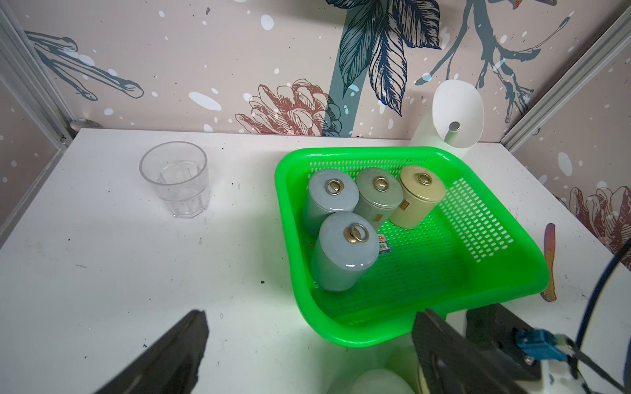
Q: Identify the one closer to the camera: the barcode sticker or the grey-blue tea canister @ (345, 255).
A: grey-blue tea canister
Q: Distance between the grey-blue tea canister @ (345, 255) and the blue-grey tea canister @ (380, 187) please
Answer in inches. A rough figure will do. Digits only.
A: 5
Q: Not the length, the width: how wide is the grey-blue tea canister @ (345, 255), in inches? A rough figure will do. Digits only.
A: 3
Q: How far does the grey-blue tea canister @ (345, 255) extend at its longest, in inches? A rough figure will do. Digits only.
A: 4
